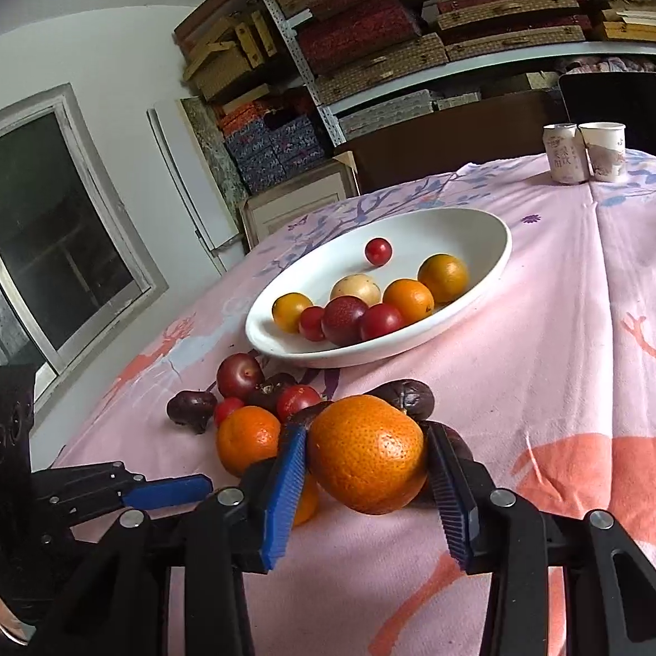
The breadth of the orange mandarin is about four centimetres.
